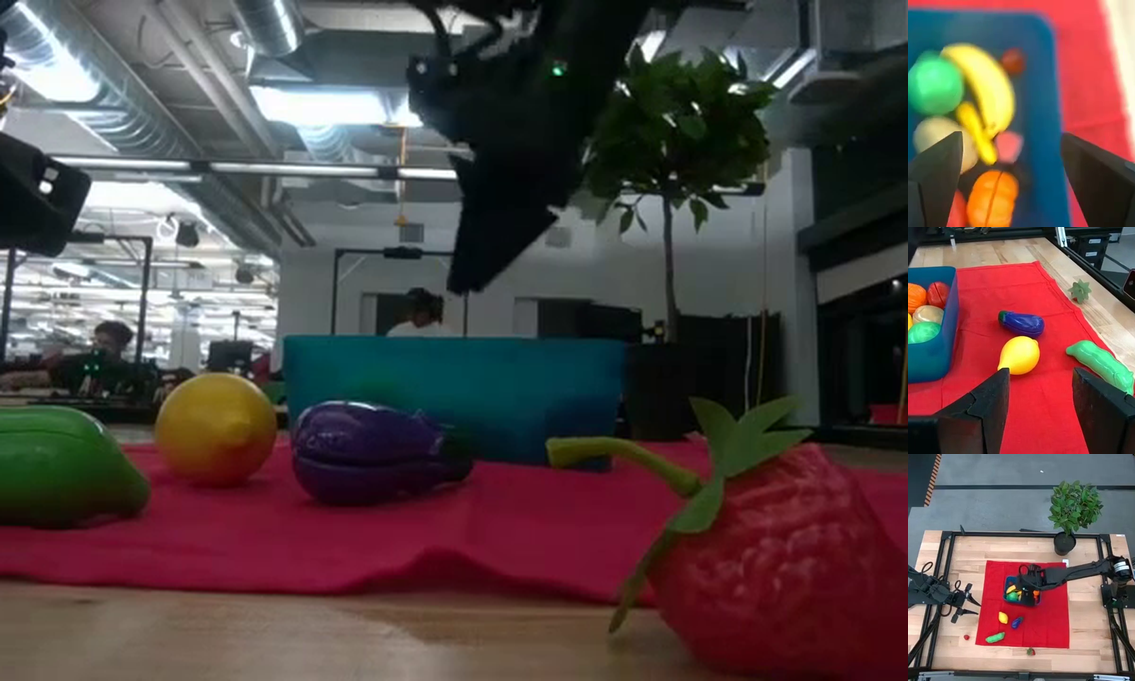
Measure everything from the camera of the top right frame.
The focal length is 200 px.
Say whether the green ball at x=933, y=85 is left of the gripper.
[A] No
[B] Yes
[B]
What's the horizontal offset of the orange at x=992, y=198 from the tool tip in this view? Roughly is fine.
left: 1 cm
Check whether the yellow banana at x=983, y=93 lies right of the TCP.
[A] No
[B] Yes
[A]
